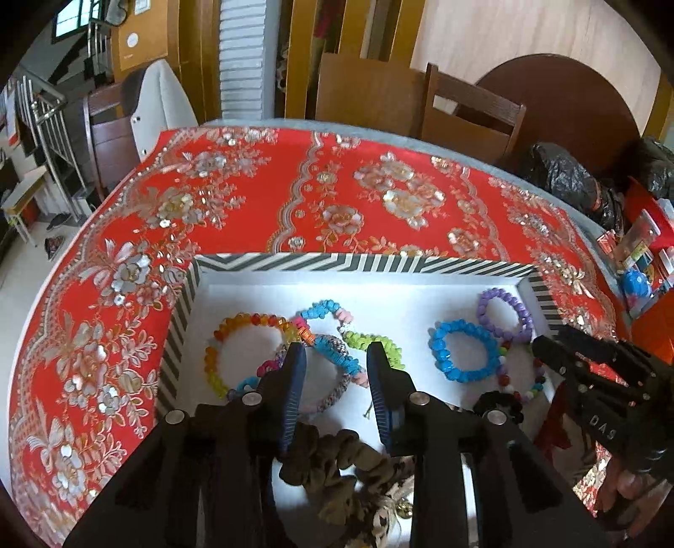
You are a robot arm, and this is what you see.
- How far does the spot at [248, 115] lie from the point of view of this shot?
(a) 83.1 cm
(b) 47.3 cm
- a
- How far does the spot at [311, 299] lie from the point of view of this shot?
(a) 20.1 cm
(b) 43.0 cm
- a
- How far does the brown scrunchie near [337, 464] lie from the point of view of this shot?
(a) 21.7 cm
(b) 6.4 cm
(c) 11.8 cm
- c
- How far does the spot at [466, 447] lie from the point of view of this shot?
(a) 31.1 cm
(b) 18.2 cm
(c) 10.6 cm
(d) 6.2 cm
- d
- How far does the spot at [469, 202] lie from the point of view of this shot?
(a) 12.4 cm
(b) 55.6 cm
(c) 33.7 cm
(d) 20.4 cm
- c
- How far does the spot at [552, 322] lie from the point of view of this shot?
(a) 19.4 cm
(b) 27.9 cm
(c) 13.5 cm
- a
